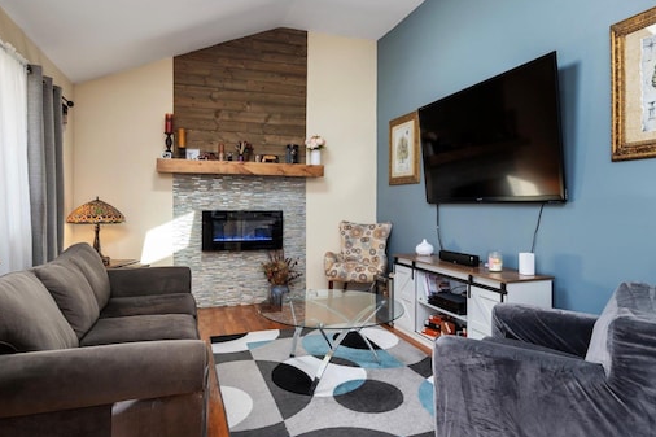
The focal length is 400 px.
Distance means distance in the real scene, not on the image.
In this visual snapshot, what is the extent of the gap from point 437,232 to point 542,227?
1.19m

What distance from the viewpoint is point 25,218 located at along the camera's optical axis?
8.78ft

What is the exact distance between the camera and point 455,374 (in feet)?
5.09

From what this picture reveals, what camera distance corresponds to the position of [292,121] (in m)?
4.77

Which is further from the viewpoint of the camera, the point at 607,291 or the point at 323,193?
the point at 323,193

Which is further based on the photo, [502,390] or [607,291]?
[607,291]

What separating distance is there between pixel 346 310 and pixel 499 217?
138cm

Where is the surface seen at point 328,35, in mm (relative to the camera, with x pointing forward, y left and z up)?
(4866, -6, 2235)

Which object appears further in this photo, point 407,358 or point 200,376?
point 407,358

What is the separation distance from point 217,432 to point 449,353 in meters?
1.24

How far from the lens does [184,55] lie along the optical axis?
442 cm

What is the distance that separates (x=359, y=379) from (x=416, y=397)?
39 cm

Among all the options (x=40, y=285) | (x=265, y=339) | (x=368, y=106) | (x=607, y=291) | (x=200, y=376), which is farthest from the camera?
(x=368, y=106)

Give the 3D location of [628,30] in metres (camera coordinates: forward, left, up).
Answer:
(2.15, -1.62, 1.01)

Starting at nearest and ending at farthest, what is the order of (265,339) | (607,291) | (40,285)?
1. (40,285)
2. (607,291)
3. (265,339)

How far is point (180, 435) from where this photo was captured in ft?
4.40

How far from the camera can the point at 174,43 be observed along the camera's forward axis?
399 centimetres

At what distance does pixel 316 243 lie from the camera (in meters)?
4.87

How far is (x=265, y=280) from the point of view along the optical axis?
15.5ft

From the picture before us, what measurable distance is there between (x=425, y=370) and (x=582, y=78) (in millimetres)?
2114

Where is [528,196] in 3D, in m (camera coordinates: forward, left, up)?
(2.74, -1.36, 0.15)

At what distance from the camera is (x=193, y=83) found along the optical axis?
4456mm

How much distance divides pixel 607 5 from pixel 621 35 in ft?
0.76
